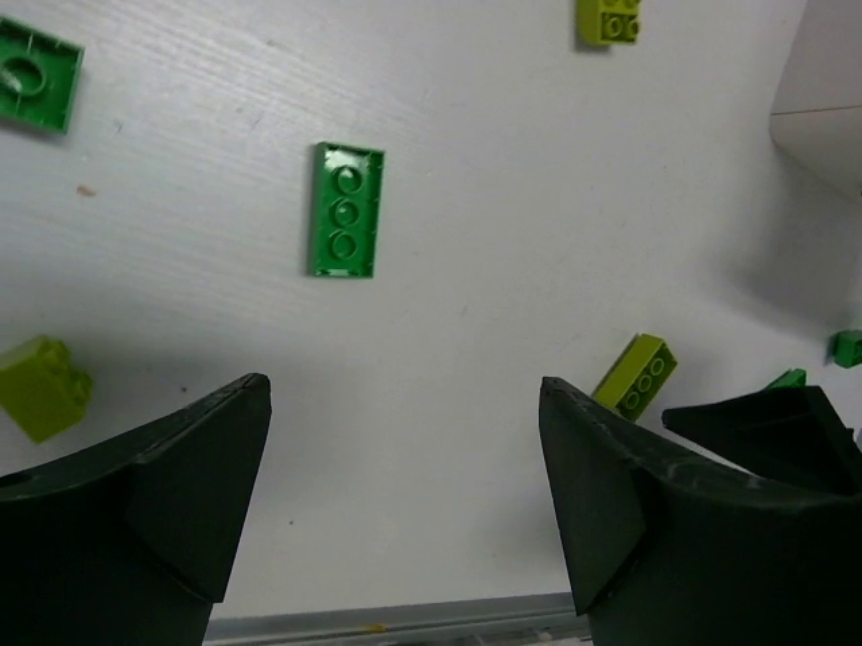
Question: From the camera's view, to reach the green lego at (41, 66), which way must the yellow-green brick at (644, 366) travel horizontally?
Answer: left

Question: If the robot picked up the green lego at (41, 66) and carried it to the yellow-green brick at (644, 366), would that object end up farther from the camera or closer to it than where it started?
Answer: farther

Question: Assuming the yellow-green brick at (644, 366) stays put, should the green lego at (41, 66) be carried down or up in the picture to reach it?
Answer: down

